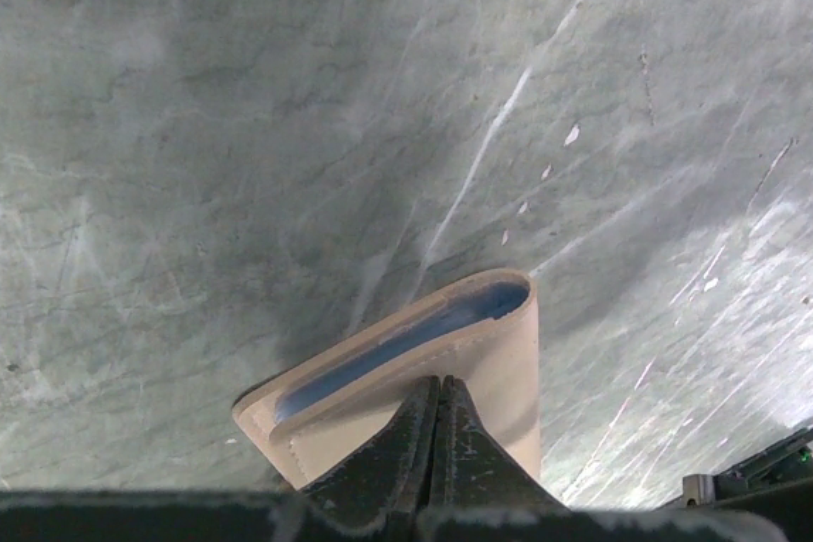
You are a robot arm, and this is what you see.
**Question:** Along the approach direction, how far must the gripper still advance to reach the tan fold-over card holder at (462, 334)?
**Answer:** around 0.007 m

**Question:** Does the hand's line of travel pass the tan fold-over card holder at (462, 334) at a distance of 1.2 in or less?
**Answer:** yes

